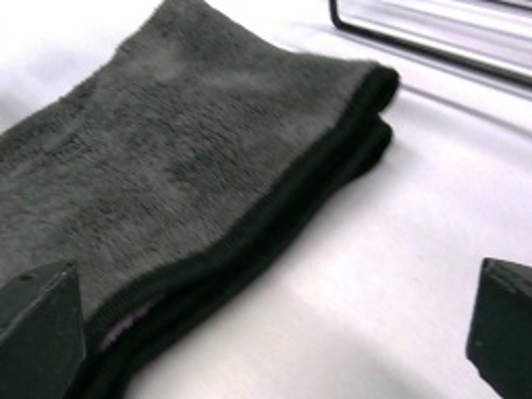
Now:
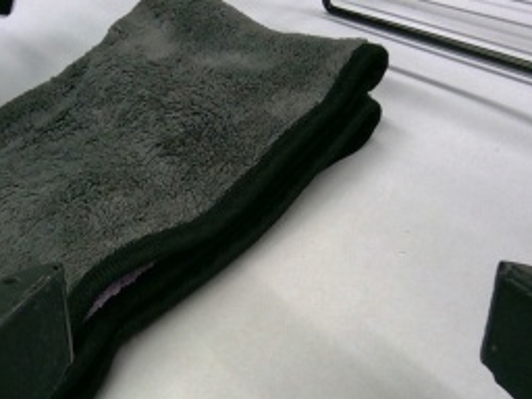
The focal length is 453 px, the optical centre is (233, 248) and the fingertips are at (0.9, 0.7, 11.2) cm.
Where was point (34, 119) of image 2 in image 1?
[43, 141]
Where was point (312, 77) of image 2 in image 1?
[323, 100]
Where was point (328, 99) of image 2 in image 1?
[340, 124]
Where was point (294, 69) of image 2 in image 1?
[304, 91]
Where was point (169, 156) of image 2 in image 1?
[179, 182]
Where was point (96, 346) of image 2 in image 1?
[108, 379]
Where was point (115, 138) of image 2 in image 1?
[125, 162]
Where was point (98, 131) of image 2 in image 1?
[108, 155]
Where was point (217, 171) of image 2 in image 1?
[228, 198]
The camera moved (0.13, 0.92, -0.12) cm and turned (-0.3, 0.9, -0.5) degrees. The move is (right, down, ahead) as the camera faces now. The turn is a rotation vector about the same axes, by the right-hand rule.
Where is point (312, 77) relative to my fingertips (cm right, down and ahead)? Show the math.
In image 1: (323, 100)
Lens distortion: small
With the camera's turn undone = (323, 100) rotated by (0.3, -0.9, 0.5) degrees = (317, 99)
Parallax in y = 99 − 77 = 22 px
Pixels from centre = 99 − 248 = -149 px
Depth = (focal length × move down − pixels from centre × move ahead) / parallax = (453 × 0.92 − (-149) × (-0.12)) / 22 = (416.76 − 17.88) / 22 = 398.88 / 22 = 18.1 cm
Right of the camera = (x − centre x) × depth / focal length = (312 − 233) × 18.1 / 453 = 3.2 cm
Down from the camera = (y − centre y) × depth / focal length = (77 − 248) × 18.1 / 453 = -6.8 cm
Offset = (right, down, depth) − fingertips = (3.2, -6.8, 18.1) − (0.9, 0.7, 11.2) = (2.3, -7.5, 6.9) cm
If I closed now, would that point be between the fingertips? no
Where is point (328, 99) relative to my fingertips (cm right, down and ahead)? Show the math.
In image 1: (340, 124)
Lens distortion: small
With the camera's turn undone = (340, 124) rotated by (0.3, -0.9, 0.5) degrees = (334, 123)
Parallax in y = 123 − 99 = 24 px
Pixels from centre = 123 − 248 = -125 px
Depth = (focal length × move down − pixels from centre × move ahead) / parallax = (453 × 0.92 − (-125) × (-0.12)) / 24 = (416.76 − 15) / 24 = 401.76 / 24 = 16.7 cm
Right of the camera = (x − centre x) × depth / focal length = (328 − 233) × 16.7 / 453 = 3.5 cm
Down from the camera = (y − centre y) × depth / focal length = (99 − 248) × 16.7 / 453 = -5.5 cm
Offset = (right, down, depth) − fingertips = (3.5, -5.5, 16.7) − (0.9, 0.7, 11.2) = (2.6, -6.2, 5.5) cm
If I closed now, would that point be between the fingertips? no
